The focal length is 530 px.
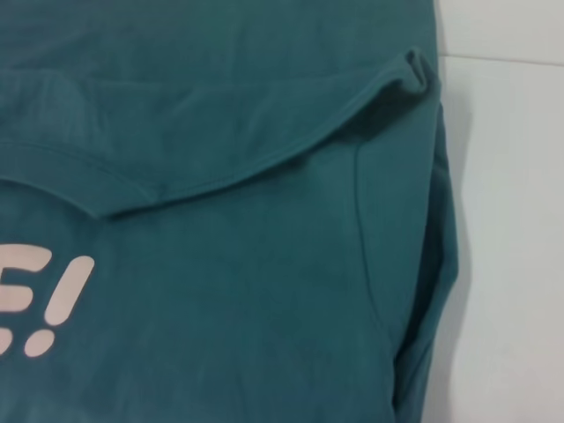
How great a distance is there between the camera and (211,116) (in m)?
0.303

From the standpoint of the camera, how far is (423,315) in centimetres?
22.5

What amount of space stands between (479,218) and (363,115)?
8.0 centimetres

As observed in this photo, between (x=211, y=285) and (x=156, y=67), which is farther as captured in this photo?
(x=156, y=67)

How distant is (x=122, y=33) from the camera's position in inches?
13.98

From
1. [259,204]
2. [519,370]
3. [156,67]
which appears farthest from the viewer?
[156,67]

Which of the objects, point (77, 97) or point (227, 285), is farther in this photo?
point (77, 97)

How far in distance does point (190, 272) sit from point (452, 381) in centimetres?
12.3

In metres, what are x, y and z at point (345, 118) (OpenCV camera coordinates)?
(0.031, -0.050, 0.281)

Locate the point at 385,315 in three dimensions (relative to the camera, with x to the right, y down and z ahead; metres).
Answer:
(0.041, 0.043, 0.224)

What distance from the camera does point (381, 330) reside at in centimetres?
22.1

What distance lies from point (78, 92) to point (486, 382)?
27.2cm

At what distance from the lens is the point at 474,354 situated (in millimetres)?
222

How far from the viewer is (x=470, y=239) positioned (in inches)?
9.87

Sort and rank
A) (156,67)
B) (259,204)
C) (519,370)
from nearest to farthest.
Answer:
(519,370) → (259,204) → (156,67)

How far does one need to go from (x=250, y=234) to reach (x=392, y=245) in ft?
0.222

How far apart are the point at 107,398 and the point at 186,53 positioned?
212 millimetres

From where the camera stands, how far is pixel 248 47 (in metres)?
0.337

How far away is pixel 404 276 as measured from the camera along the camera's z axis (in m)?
0.231

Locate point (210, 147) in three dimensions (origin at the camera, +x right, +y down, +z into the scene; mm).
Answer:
(-42, -36, 290)

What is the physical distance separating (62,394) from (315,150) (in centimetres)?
16.3

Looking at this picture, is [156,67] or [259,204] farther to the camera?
[156,67]

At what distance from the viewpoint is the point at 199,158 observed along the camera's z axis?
0.942ft
